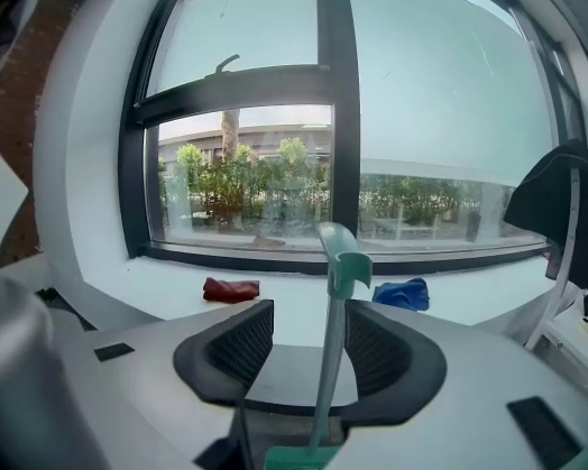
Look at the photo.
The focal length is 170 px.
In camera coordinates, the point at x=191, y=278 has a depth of 54.5 centimetres.
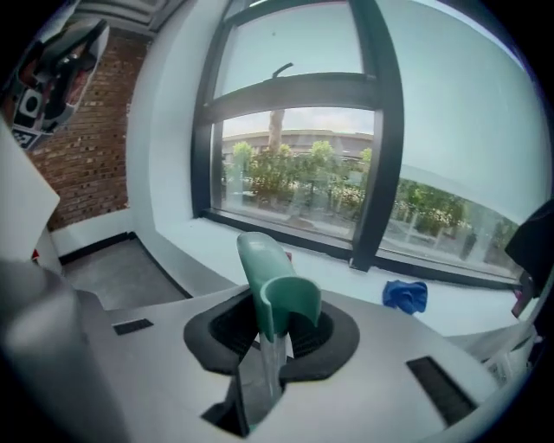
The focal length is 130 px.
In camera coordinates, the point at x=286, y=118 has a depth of 51.7 centimetres.
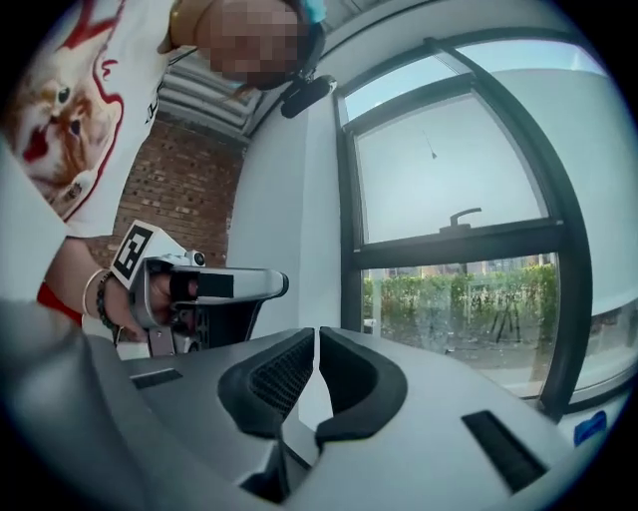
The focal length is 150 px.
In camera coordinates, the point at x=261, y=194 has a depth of 85.8 centimetres.
